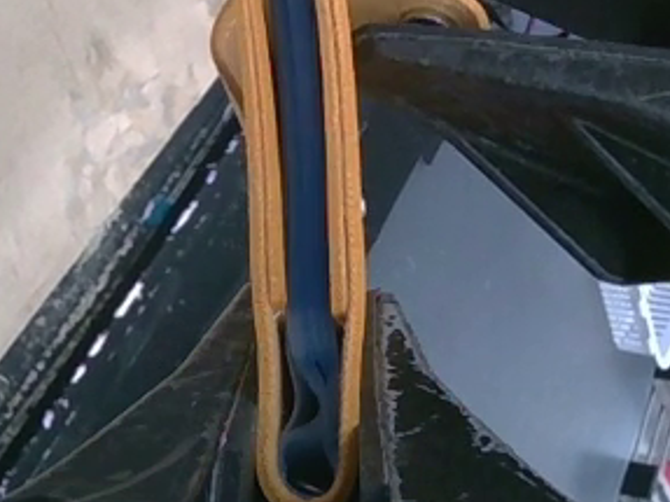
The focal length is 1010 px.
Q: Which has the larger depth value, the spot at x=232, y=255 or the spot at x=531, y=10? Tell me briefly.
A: The spot at x=232, y=255 is deeper.
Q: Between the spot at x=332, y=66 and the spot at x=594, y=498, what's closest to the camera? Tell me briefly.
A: The spot at x=332, y=66 sits closer.
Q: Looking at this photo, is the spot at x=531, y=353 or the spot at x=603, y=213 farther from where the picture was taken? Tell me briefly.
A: It would be the spot at x=531, y=353.
